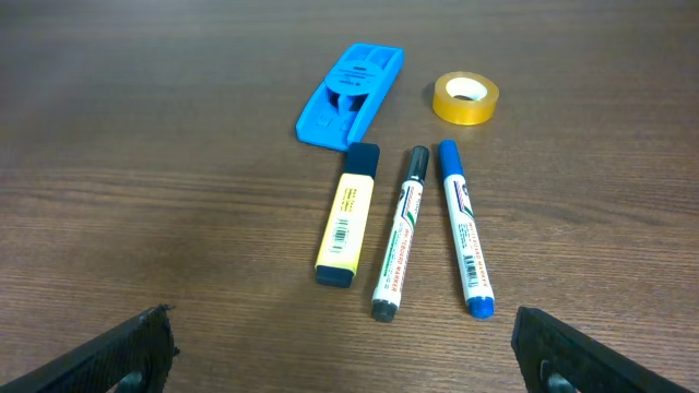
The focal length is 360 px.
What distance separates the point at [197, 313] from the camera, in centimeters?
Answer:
21.8
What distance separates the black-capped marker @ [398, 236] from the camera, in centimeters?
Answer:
22.9
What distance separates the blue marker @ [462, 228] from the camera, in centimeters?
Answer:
22.9
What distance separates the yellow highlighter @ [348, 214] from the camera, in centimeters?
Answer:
23.5
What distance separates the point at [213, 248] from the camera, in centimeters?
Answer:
24.8
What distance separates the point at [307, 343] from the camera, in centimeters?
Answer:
20.4
